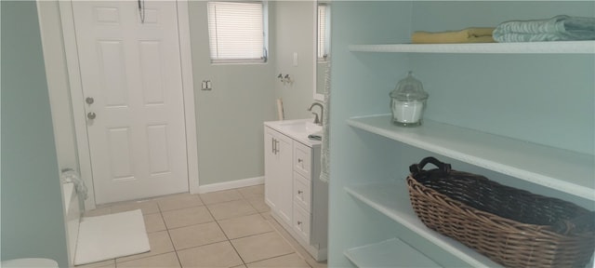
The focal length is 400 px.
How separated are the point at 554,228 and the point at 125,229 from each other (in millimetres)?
3069

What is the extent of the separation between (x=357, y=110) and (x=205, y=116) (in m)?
2.48

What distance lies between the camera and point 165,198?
397 cm

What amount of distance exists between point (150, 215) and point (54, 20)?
1774 millimetres

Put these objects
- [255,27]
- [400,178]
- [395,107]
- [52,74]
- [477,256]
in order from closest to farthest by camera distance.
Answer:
[477,256] < [395,107] < [400,178] < [52,74] < [255,27]

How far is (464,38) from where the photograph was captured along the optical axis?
49.6 inches

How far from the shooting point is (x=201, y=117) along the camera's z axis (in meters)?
3.94

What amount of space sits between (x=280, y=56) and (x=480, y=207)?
2907mm

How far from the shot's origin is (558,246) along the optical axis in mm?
1052

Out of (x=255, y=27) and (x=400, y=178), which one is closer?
(x=400, y=178)

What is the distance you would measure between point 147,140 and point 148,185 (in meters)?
0.45

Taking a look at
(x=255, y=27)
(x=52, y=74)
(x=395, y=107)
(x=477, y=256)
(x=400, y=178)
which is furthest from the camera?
(x=255, y=27)

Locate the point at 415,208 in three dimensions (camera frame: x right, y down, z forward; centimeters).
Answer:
(43, 27, 147)

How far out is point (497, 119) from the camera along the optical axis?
147 cm

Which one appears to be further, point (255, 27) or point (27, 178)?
point (255, 27)

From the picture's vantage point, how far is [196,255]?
2865mm

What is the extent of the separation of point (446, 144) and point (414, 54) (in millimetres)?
617

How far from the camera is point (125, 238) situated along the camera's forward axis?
10.2 feet

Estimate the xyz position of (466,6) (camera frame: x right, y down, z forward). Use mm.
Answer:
(642, -483, 1537)

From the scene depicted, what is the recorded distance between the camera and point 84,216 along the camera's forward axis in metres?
3.56

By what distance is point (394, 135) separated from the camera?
58.0 inches

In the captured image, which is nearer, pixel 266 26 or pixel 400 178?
pixel 400 178

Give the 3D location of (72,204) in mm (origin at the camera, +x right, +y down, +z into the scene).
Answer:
(-1669, 522, 3006)
